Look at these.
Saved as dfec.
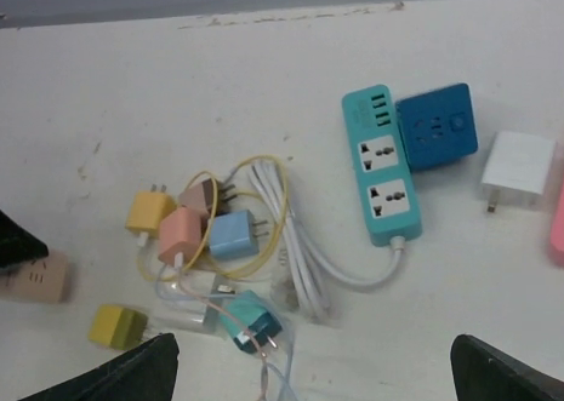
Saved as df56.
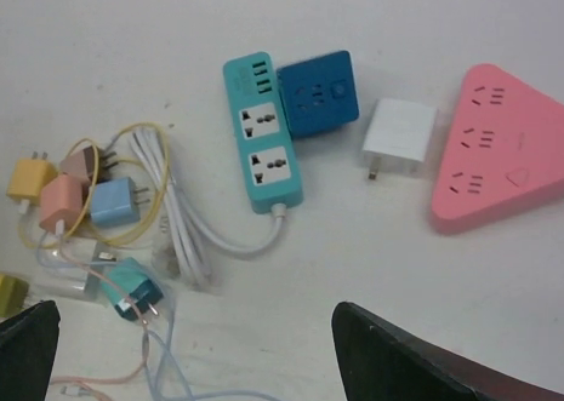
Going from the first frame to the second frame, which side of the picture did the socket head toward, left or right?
left
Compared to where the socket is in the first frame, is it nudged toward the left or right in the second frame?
left
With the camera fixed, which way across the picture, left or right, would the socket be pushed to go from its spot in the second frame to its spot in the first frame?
right
